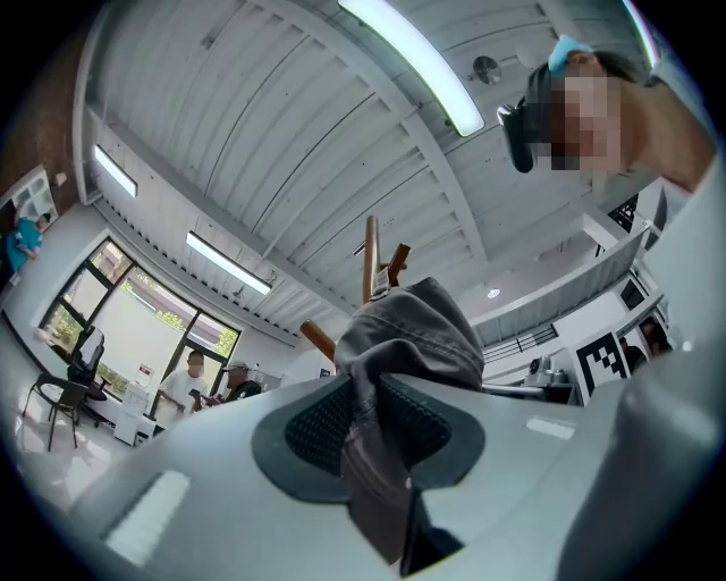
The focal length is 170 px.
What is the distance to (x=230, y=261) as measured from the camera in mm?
1674

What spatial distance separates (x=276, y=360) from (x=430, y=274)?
3.57 meters

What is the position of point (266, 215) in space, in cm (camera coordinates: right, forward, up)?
(-108.2, 166.5, 81.1)

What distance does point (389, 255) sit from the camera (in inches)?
79.30

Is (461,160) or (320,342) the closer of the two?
(320,342)

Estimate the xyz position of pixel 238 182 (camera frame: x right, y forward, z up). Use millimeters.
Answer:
(-1293, 1373, 1099)

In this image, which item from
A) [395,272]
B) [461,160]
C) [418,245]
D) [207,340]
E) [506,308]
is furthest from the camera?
[207,340]

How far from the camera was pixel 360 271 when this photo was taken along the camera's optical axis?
2240 mm

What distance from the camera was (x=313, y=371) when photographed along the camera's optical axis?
4.00 meters

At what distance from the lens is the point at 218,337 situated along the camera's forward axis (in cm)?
274.2

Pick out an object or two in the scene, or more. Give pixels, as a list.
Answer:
- cap [414,335]

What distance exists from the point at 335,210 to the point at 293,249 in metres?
0.75

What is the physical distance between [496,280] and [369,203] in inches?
78.80

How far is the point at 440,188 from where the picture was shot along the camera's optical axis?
1.40 m

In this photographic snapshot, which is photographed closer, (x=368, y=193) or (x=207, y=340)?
(x=368, y=193)

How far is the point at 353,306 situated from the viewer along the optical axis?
110.71 inches

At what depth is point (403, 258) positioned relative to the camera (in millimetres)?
201

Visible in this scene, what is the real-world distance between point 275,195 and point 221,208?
74.9 cm
